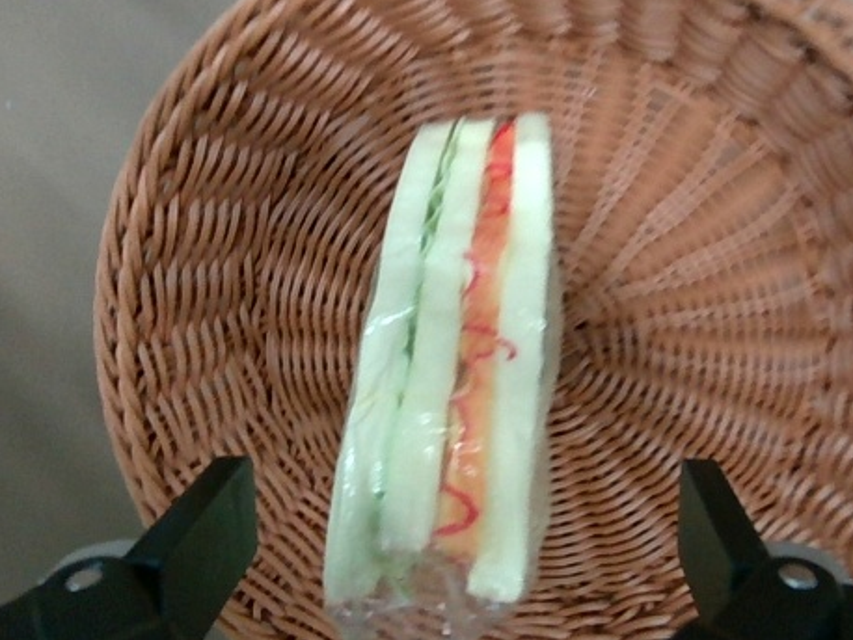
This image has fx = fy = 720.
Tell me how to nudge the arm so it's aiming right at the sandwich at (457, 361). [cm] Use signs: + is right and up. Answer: (-0.6, +1.5)
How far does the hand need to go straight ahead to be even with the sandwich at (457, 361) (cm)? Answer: 2.9
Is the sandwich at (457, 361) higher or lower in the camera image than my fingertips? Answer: higher
